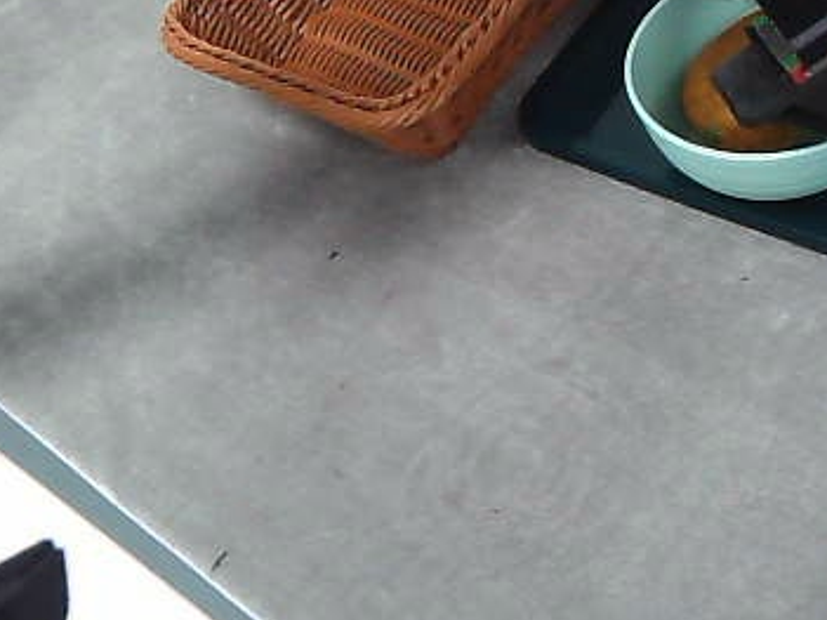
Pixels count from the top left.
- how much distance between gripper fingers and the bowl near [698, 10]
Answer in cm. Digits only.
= 40.1
